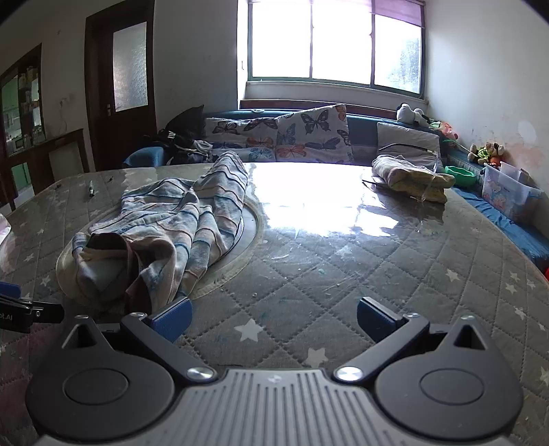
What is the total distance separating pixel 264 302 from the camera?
0.783ft

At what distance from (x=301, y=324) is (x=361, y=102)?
9.365 ft

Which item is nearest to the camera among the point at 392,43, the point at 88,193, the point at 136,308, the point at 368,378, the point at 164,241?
the point at 368,378

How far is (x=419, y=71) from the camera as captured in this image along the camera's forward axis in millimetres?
2218

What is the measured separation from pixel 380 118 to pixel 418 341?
2391 millimetres

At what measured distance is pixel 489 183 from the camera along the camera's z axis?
1.246 m

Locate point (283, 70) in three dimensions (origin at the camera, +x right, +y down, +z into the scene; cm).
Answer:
(10.8, -189.1, 242.9)

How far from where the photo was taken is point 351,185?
1.664 ft

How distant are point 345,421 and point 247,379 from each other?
0.026 m

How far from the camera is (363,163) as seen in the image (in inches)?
73.99

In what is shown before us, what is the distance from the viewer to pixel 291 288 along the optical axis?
254 millimetres

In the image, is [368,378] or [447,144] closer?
[368,378]

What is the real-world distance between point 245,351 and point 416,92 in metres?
3.372

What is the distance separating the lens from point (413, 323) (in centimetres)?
8.0

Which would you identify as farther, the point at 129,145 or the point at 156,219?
the point at 129,145

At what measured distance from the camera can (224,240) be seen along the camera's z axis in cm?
31.8

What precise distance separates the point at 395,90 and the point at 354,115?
1087 mm

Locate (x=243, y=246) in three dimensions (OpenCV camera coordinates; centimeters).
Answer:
(-3.9, 1.2, 31.6)

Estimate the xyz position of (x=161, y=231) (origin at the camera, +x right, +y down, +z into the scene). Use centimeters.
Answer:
(-13.4, -0.8, 28.3)

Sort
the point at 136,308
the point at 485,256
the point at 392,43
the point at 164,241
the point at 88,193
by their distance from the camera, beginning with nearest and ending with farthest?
the point at 136,308
the point at 164,241
the point at 485,256
the point at 88,193
the point at 392,43

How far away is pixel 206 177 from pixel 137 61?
107.80 inches

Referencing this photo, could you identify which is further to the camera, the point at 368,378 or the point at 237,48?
the point at 237,48

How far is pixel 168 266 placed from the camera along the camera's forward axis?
20.3cm
